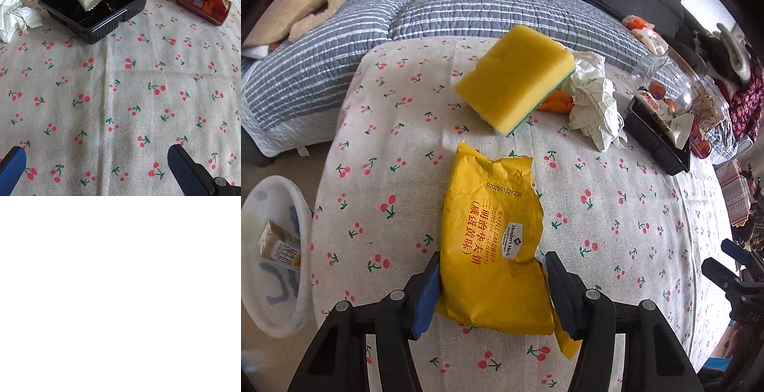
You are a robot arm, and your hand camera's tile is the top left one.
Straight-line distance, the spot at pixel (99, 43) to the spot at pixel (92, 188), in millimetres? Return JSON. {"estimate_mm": 156}
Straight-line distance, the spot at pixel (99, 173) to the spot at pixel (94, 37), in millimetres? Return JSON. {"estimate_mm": 137}
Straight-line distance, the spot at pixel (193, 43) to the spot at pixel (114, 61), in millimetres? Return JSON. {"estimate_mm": 116}
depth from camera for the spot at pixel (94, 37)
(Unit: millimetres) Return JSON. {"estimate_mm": 170}
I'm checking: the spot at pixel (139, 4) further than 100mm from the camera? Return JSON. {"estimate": true}
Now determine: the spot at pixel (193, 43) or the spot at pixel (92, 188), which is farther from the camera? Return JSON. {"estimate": "spot at pixel (193, 43)"}
